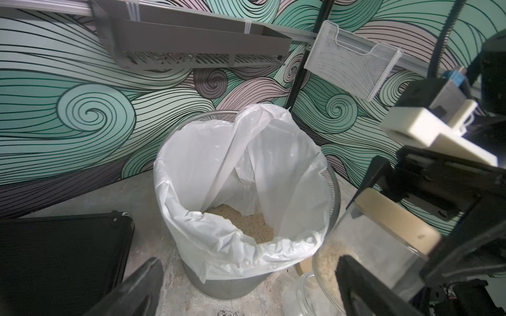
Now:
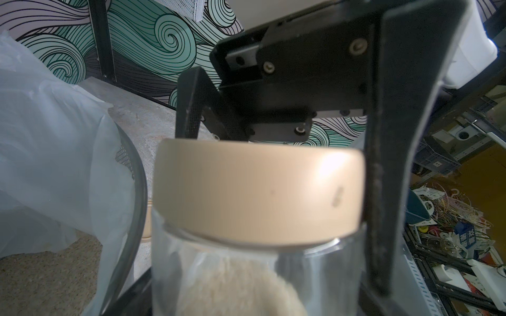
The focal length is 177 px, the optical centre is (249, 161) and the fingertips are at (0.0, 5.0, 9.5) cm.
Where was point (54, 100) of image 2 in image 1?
[298, 140]
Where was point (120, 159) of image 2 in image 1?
[323, 174]
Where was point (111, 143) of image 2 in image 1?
[321, 166]
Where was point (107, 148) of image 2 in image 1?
[318, 167]
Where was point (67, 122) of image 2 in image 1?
[297, 150]
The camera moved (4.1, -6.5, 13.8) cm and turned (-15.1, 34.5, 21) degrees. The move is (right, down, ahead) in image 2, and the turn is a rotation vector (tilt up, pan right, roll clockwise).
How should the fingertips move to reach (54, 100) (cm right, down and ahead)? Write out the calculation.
Same point in image 1: (298, 140)
Lens distortion: small
With the camera's turn undone = (298, 140) rotated by (15.1, -34.5, -21) degrees = (167, 91)
Parallax in x = 167 − 54 = 113 px
Pixels from centre = 167 − 249 = -82 px
Depth = (focal length × move right − pixels from centre × move ahead) ÷ parallax = (177 × 4.1 − (-82) × 13.8) ÷ 113 = (725.7 − (-1131.6)) ÷ 113 = 1857.3 ÷ 113 = 16.4 cm
Right of the camera ≈ -18.2 cm
Down from the camera ≈ -5.3 cm
From the fingertips = (right, down, depth) − fingertips = (-18.2, -5.3, 16.4) − (0.0, 5.0, 9.5) = (-18.2, -10.3, 6.9) cm
If I closed now, would that point be between the fingertips? no
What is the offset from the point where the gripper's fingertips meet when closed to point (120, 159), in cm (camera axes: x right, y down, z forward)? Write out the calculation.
Same point in image 1: (323, 174)
Lens distortion: small
With the camera's turn undone = (323, 174) rotated by (15.1, -34.5, -21) degrees = (205, 120)
Parallax in x = 205 − 120 = 85 px
Pixels from centre = 205 − 249 = -44 px
Depth = (focal length × move right − pixels from centre × move ahead) ÷ parallax = (177 × 4.1 − (-44) × 13.8) ÷ 85 = (725.7 − (-607.2)) ÷ 85 = 1332.9 ÷ 85 = 15.7 cm
Right of the camera = (x − centre x) × depth ÷ focal length = (120 − 249) × 15.7 ÷ 177 = -11.4 cm
Down from the camera = (y − centre y) × depth ÷ focal length = (159 − 161) × 15.7 ÷ 177 = -0.2 cm
From the fingertips = (right, down, depth) − fingertips = (-11.4, -0.2, 15.7) − (0.0, 5.0, 9.5) = (-11.4, -5.2, 6.2) cm
If I closed now, would that point be between the fingertips? no
